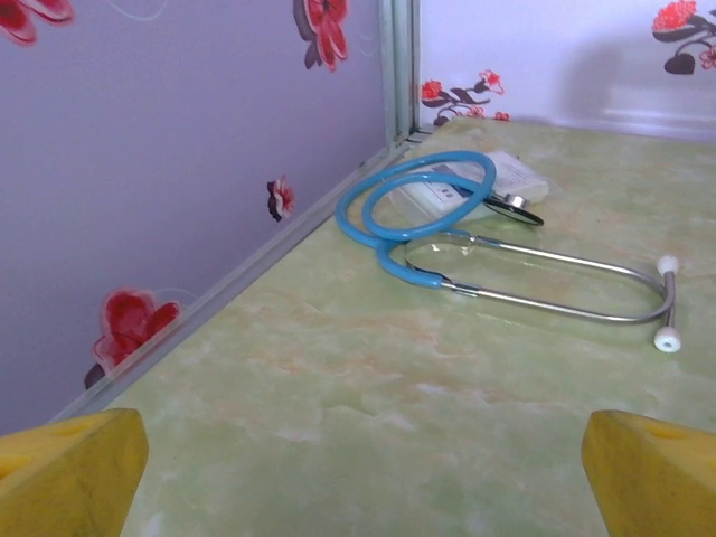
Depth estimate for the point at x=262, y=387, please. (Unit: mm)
235 mm
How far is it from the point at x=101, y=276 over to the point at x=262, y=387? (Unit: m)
0.145 m
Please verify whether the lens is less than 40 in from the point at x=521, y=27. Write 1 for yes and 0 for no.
1
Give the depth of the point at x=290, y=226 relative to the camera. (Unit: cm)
44.3 cm
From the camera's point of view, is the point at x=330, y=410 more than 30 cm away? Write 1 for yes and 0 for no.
0
